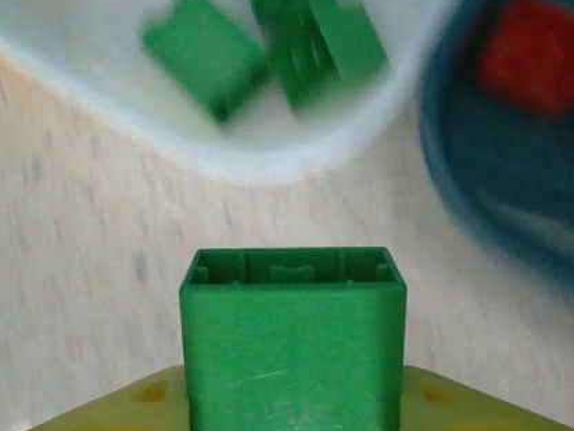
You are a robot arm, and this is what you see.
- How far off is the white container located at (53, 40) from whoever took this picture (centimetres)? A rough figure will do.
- 23 cm
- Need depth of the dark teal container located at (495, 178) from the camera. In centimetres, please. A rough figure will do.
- 21 cm
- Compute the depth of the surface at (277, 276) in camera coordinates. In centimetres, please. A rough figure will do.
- 8 cm
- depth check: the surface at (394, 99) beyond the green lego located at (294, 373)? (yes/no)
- Yes
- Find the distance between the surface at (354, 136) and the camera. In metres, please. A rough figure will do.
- 0.15 m
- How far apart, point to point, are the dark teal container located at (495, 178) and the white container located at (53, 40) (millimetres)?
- 189 mm
